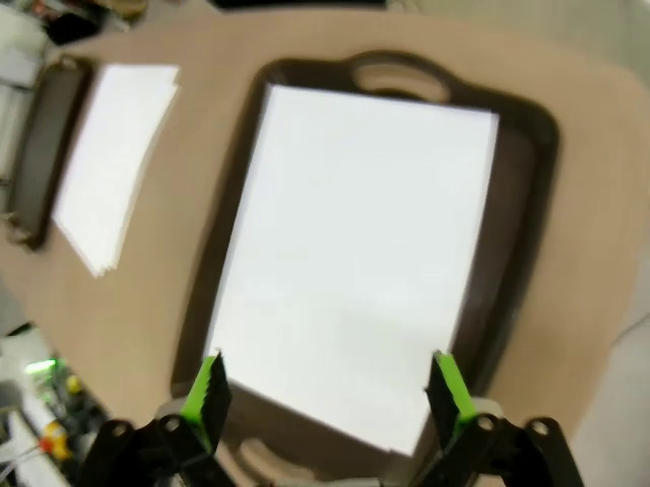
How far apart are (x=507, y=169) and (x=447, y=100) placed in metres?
0.077

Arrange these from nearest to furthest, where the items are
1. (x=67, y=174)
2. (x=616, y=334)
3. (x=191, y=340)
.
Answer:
(x=616, y=334) → (x=191, y=340) → (x=67, y=174)

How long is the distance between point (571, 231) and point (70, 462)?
1155mm

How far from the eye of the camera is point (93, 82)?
517 millimetres

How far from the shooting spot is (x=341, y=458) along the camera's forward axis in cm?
31.1

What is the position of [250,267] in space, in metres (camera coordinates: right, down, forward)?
(-0.076, 0.012, 0.355)

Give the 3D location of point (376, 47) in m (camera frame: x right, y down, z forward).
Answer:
(0.047, -0.202, 0.315)

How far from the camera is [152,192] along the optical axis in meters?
0.427

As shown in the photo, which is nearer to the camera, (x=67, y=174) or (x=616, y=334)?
(x=616, y=334)

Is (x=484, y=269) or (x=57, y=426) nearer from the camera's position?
(x=484, y=269)

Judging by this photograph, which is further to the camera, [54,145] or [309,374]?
[54,145]

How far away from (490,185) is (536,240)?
0.060 meters

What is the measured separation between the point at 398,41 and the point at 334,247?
20.8 cm

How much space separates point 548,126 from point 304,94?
0.226 m

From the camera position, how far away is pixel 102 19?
2148 mm

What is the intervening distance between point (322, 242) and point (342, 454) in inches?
7.87

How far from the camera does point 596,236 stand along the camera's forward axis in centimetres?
24.1

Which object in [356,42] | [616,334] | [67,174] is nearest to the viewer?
[616,334]

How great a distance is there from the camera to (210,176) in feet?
1.275

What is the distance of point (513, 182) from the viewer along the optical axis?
26.5 cm

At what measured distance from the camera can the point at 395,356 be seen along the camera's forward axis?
0.298 meters

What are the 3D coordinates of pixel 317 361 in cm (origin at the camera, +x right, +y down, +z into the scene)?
(-0.9, 9.7, 32.5)

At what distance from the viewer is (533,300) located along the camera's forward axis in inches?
10.26
